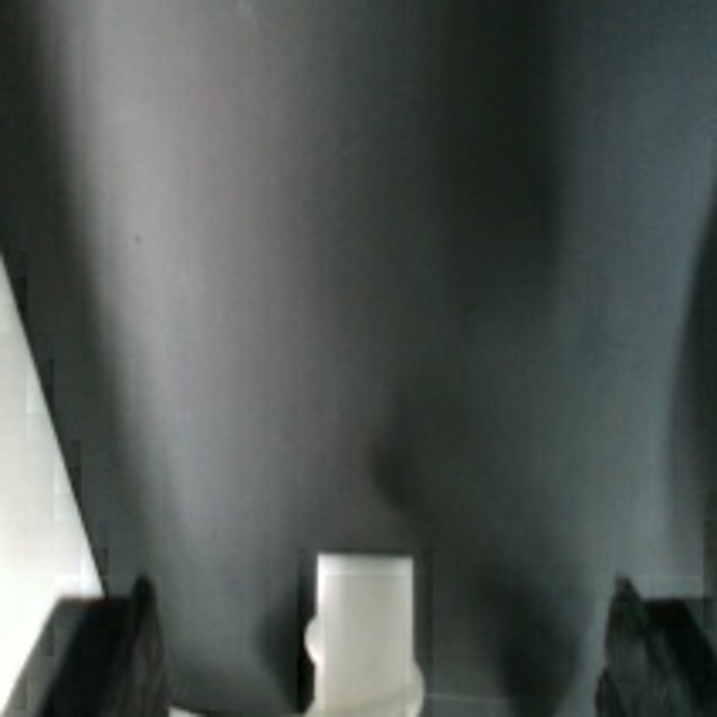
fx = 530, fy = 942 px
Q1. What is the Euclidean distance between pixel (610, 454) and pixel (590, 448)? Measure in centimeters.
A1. Straight line: 0.4 centimeters.

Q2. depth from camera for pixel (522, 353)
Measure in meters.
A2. Somewhere near 0.102 meters.

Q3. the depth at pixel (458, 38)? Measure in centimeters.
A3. 8.2 centimeters or so.

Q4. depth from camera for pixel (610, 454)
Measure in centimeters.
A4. Roughly 10.7 centimeters from the viewpoint.

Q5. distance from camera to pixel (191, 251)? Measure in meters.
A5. 0.108 meters or so.

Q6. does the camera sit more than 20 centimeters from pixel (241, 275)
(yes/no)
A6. No

